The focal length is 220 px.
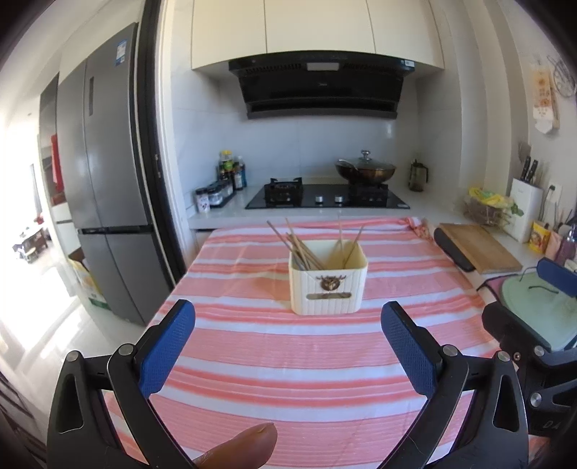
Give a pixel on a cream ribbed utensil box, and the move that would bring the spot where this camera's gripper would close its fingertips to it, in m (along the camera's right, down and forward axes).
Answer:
(327, 285), offset (0.082, 0.058, 0.307)

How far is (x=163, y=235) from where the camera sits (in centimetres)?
90.0

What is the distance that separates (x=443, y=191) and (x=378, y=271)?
74.5cm

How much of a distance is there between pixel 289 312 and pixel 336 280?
142mm

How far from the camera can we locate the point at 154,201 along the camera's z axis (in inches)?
32.53

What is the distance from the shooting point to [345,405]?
0.920ft

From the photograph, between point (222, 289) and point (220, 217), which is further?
point (220, 217)

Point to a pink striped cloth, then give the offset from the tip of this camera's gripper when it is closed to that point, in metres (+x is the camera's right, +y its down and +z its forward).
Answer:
[289,342], offset (0.005, 0.174, 0.285)

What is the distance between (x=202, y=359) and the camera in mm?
377

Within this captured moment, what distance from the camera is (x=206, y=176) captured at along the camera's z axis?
3.622 ft

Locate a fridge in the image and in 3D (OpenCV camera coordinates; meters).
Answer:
(104, 173), at (-0.921, -0.330, 0.810)

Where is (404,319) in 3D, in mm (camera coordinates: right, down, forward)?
(53, 36, 86)

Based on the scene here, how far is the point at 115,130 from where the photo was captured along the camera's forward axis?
2.318 ft

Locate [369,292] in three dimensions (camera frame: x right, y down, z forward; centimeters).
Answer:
(21.2, 13.6, 53.3)

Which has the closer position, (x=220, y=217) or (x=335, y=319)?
(x=335, y=319)

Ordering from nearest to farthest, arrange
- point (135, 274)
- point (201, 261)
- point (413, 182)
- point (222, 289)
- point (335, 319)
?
point (335, 319), point (222, 289), point (201, 261), point (135, 274), point (413, 182)

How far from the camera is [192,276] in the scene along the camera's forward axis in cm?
63.6

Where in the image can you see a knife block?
(524,209)

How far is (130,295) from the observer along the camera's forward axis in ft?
3.84

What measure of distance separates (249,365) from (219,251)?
1.561ft

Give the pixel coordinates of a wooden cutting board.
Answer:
(479,246)

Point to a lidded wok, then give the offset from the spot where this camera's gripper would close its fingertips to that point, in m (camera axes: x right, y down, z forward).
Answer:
(364, 171), offset (0.350, -0.340, 0.800)

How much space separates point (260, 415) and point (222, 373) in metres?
0.11
